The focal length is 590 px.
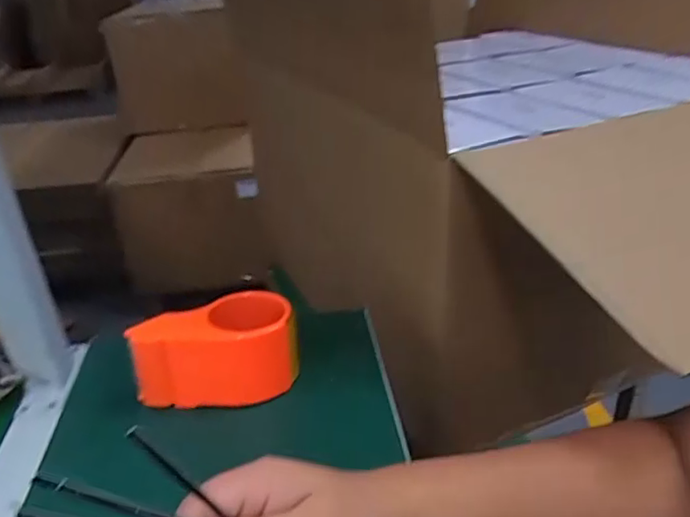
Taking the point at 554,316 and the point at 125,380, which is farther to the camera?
the point at 554,316

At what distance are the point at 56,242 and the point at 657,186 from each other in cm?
186.7

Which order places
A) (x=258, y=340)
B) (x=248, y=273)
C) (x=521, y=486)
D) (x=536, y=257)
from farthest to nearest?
1. (x=248, y=273)
2. (x=536, y=257)
3. (x=258, y=340)
4. (x=521, y=486)

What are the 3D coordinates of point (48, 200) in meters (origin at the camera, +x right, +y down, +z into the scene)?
(-0.933, -0.183, 1.838)

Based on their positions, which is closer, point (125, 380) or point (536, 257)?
point (125, 380)

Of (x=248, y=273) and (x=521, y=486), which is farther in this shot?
(x=248, y=273)

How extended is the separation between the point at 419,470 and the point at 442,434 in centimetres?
32.9

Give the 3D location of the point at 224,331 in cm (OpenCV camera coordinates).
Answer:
(-10.3, 6.2, 50.3)

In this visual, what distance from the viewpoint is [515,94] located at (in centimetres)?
71.1

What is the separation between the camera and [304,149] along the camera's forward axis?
1152 millimetres

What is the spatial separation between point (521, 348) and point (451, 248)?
0.175 metres

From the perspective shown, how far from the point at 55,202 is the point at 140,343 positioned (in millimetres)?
1565

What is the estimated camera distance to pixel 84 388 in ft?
1.645

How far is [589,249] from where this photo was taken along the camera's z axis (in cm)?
57.7

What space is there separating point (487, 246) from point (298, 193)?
0.799 m

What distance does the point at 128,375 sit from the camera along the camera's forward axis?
53.4cm

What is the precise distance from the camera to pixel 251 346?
1.642 ft

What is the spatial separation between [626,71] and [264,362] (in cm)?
58.6

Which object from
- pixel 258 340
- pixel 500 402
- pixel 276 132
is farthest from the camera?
pixel 276 132

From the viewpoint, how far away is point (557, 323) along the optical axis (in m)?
0.668

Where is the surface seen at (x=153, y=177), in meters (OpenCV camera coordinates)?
(-0.679, -0.289, 2.085)

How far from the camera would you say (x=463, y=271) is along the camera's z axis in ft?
2.008

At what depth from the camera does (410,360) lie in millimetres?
679
